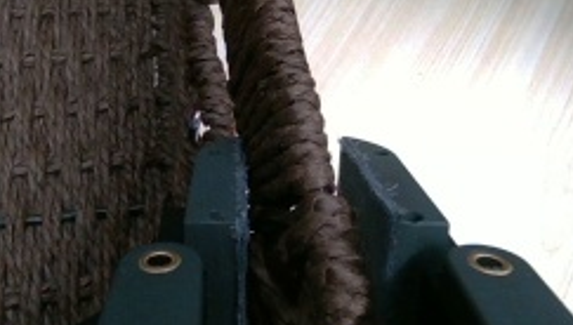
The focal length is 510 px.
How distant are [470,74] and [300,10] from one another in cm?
9.5

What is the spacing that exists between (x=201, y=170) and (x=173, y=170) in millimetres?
105

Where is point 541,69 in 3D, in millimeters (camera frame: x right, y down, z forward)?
(140, -52, 291)

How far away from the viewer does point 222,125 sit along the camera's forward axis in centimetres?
14.1

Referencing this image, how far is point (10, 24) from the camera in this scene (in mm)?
206

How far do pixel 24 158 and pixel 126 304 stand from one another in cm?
14.8

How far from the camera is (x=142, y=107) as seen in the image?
0.206 metres

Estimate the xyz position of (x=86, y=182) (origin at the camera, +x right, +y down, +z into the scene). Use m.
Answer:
(-0.076, 0.008, 0.188)

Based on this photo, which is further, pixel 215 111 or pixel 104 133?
pixel 104 133

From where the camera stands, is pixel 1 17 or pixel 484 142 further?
pixel 484 142

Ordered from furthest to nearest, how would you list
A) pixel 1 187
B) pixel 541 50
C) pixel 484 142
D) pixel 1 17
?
pixel 541 50
pixel 484 142
pixel 1 17
pixel 1 187

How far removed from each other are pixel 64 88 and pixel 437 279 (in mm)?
174

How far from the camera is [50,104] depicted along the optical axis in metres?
0.196

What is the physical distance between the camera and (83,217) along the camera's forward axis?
183mm

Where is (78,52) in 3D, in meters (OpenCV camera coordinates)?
(-0.088, -0.046, 0.208)

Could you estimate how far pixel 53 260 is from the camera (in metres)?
0.175

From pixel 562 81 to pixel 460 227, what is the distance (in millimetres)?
121

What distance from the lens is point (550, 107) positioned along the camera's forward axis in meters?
0.280

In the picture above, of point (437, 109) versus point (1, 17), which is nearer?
point (1, 17)

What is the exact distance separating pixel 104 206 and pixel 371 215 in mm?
130

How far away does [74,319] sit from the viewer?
16.9 centimetres

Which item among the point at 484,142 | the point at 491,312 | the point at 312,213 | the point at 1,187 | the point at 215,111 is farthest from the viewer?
the point at 484,142

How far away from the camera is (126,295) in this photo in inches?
2.51
